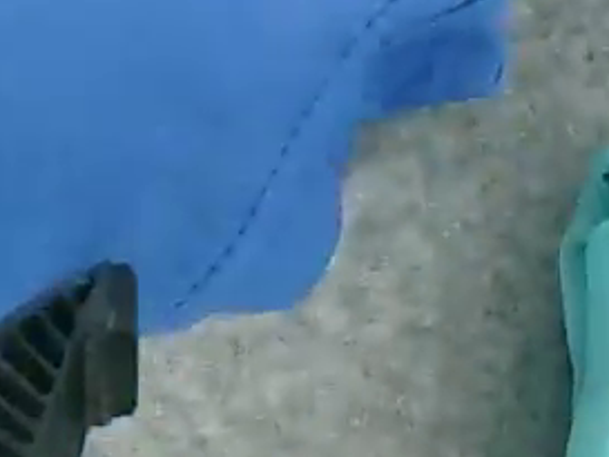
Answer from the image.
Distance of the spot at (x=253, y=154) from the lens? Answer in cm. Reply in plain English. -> Close to 17.8cm.
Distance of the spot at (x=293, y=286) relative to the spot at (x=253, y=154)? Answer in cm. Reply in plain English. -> I get 2.8cm.
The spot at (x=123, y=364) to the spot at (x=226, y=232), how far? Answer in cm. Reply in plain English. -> 5.8cm or so.
